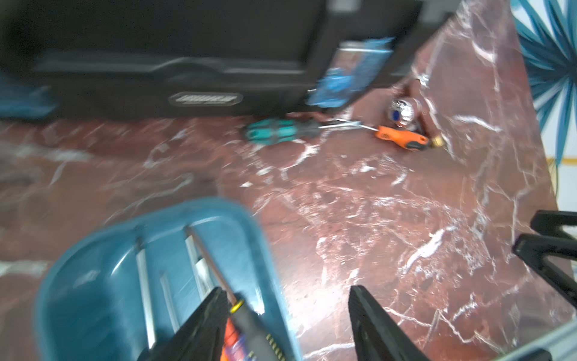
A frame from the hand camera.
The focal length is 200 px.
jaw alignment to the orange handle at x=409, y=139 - 184 mm right, 1 mm up.
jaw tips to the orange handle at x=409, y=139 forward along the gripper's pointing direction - 235 mm.
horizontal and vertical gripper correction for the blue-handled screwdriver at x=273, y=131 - 17 mm left, 28 mm up.
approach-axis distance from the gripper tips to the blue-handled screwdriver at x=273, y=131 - 176 mm.
